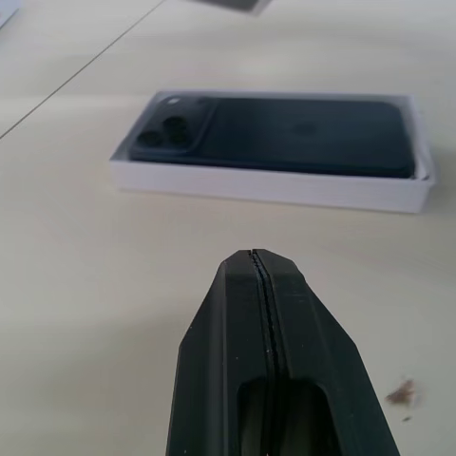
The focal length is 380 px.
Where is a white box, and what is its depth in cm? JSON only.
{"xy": [278, 187], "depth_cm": 19.8}
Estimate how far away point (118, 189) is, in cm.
23.3
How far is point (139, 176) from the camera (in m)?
0.217
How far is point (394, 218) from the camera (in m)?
0.194
